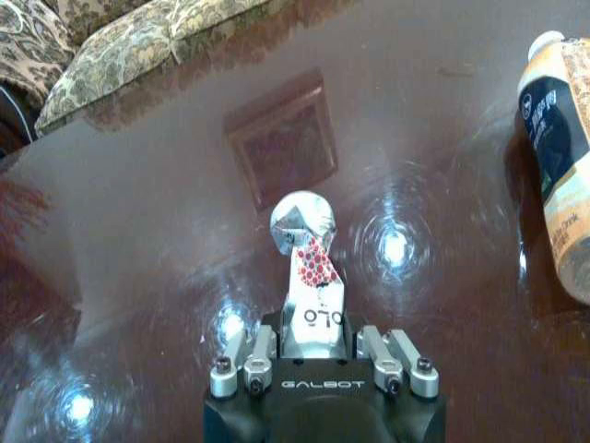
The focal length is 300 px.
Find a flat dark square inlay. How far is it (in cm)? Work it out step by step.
Location: (287, 152)
Edges: (237, 160), (330, 122)
Span in the image = √((330 - 237)² + (160 - 122)²) = 100 px
Physical span ≈ 13.8 cm
Depth = focal length × physical span / span in the image = 300 × 13.8 / 100 = 41.4 cm
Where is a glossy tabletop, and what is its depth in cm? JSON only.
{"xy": [184, 222], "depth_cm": 39.3}
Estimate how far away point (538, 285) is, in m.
0.235
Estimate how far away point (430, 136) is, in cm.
35.0
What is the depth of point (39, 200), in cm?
54.3
